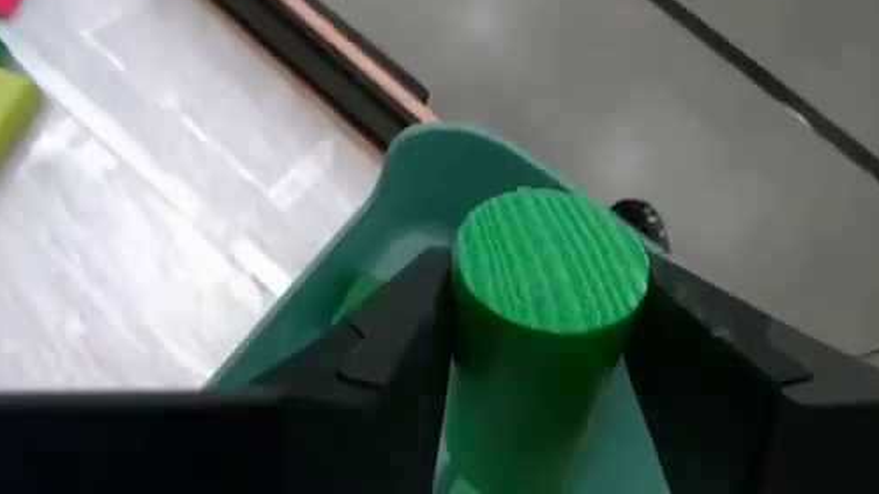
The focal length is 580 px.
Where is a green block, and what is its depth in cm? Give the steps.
Pixel: (551, 272)
Endpoints: (457, 339), (623, 345)
Size in pixels = √((623 − 457)² + (345 − 339)²) = 166 px
True size ≈ 2.6 cm
Distance = focal length × true size / size in pixels = 580 × 2.6 / 166 = 9.1 cm
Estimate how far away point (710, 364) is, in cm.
6.9
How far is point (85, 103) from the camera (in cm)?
27.4
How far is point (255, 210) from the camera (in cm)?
27.3
